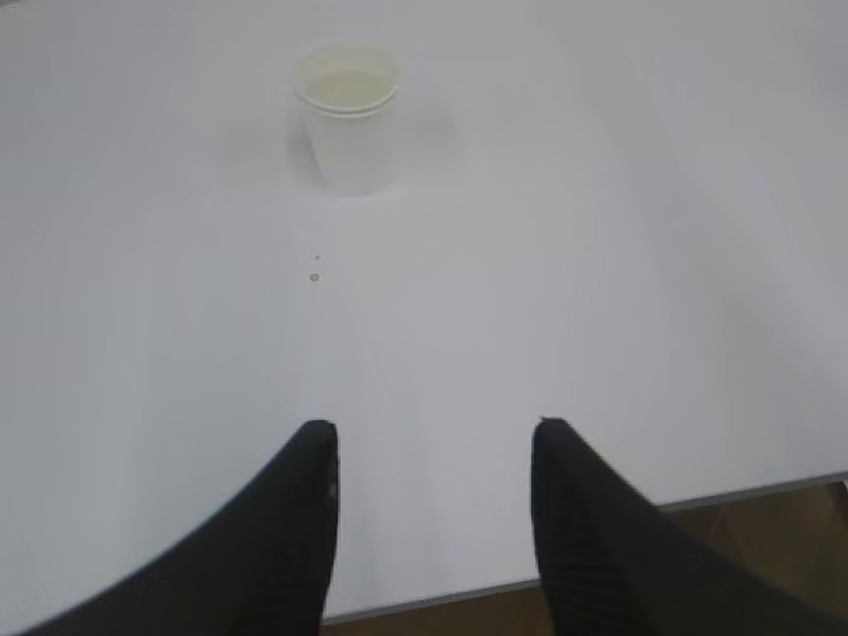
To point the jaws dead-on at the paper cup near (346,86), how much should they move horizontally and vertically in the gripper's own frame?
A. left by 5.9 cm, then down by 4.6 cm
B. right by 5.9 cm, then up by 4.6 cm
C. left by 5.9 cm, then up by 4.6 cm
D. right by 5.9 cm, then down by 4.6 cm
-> C
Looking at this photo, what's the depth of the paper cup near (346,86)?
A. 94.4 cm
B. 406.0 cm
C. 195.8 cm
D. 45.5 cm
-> D
